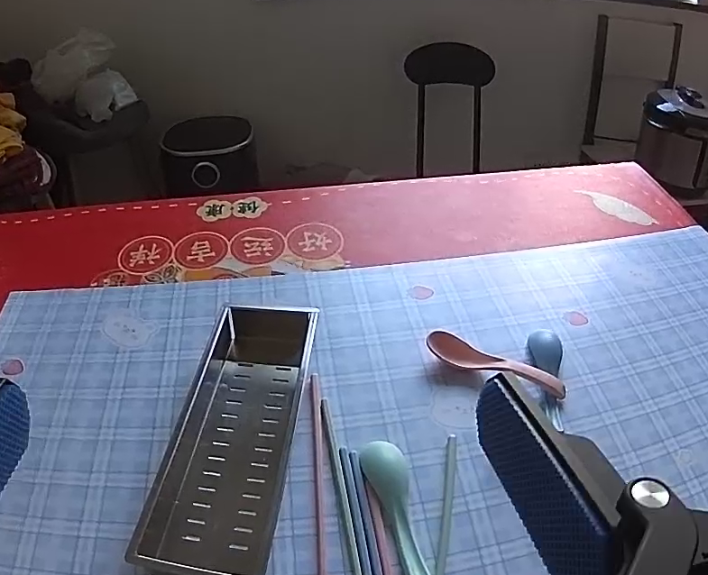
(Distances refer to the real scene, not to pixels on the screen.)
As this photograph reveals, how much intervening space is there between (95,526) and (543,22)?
5.256 ft

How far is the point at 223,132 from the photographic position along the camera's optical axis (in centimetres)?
132.8

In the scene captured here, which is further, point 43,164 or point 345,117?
point 345,117

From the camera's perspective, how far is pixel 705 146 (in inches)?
50.53

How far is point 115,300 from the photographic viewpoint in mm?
602

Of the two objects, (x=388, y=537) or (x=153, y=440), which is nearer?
(x=388, y=537)

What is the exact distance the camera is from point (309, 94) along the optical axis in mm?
1424

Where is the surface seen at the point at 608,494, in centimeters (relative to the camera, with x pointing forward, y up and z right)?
(8.0, -3.4, 4.3)

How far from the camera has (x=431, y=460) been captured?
454 mm

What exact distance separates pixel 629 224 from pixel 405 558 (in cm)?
58.5

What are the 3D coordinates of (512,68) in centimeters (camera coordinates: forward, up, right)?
(148.9, 61.7, 48.5)

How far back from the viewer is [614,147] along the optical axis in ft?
5.446

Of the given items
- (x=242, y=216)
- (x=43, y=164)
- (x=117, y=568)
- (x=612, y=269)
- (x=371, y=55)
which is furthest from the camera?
(x=371, y=55)

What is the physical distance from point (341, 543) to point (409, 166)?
4.380 ft

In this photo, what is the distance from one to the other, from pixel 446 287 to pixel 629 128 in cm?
143.6

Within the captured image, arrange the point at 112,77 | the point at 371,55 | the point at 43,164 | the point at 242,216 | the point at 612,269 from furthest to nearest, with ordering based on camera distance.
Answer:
the point at 371,55
the point at 112,77
the point at 43,164
the point at 242,216
the point at 612,269

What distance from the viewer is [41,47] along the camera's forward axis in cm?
119.4

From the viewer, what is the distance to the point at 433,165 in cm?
158.4

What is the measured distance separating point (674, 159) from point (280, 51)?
3.737ft

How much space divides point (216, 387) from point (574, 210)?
0.563 meters

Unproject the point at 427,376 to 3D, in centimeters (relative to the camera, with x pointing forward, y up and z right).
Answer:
(53.2, -8.6, 7.2)

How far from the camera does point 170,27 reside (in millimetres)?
1250

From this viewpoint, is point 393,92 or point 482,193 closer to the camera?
point 482,193
